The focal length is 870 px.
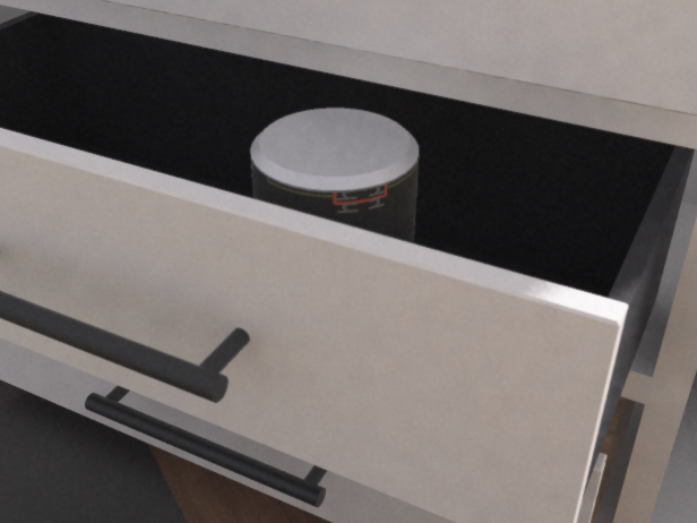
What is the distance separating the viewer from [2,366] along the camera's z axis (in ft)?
1.990

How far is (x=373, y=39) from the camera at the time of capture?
38.3 cm

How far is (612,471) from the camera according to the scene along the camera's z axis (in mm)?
554

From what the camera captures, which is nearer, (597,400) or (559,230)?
(597,400)

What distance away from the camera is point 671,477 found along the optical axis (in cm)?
57.4

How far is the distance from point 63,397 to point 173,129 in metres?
0.198

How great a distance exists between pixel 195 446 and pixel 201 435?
0.053 metres

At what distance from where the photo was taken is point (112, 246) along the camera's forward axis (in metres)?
0.359

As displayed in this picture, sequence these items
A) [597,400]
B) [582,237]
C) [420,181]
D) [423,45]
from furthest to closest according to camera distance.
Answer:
1. [420,181]
2. [582,237]
3. [423,45]
4. [597,400]

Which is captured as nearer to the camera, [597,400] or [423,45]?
[597,400]

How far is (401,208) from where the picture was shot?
371 mm

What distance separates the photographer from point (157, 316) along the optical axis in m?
0.369

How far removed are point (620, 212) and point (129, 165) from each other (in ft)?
0.821

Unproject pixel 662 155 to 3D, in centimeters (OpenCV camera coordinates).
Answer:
(15.3, -5.1, 42.1)

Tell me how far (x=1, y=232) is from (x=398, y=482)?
209 mm

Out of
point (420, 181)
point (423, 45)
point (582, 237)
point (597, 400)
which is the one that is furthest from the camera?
point (420, 181)

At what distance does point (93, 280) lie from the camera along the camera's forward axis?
14.85 inches

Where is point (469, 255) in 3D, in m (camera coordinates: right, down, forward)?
(0.070, -0.004, 0.501)

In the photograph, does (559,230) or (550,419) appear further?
(559,230)

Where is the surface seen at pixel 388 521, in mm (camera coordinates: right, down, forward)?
(23, 147, 491)

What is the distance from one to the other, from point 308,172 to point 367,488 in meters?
0.211

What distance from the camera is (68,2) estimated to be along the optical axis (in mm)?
473

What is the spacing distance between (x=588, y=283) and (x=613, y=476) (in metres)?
0.148
